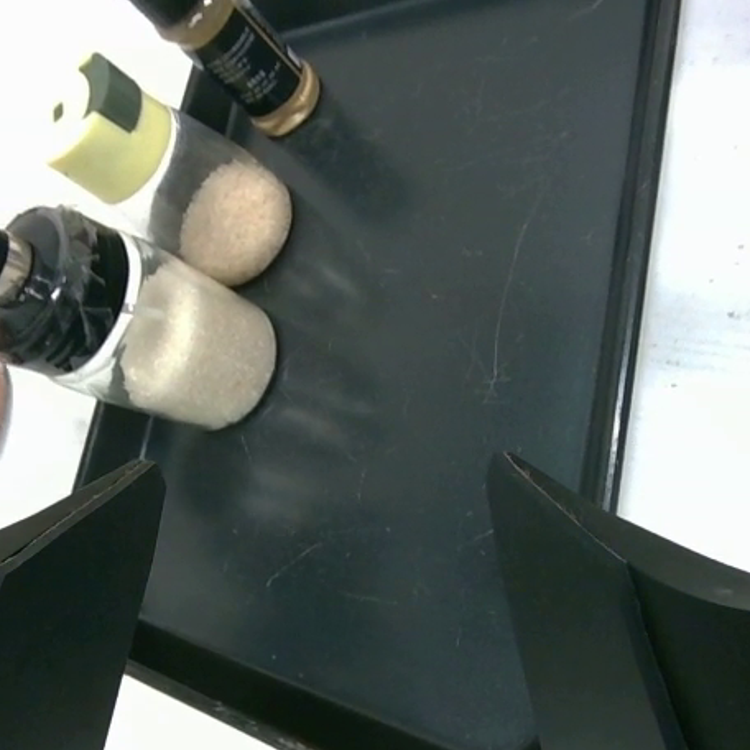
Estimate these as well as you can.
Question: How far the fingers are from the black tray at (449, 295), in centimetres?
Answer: 13.1 centimetres.

